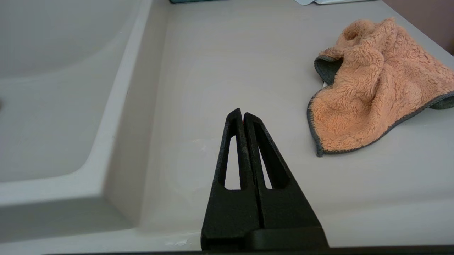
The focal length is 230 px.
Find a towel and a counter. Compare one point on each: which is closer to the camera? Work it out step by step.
Towel: at (375, 91), depth ≈ 22.4 cm
Counter: at (220, 63), depth ≈ 29.5 cm
Compare the depths: 22.4 < 29.5
Closer to the camera: towel
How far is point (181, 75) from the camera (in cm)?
29.0
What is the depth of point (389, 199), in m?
0.183
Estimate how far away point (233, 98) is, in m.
0.258
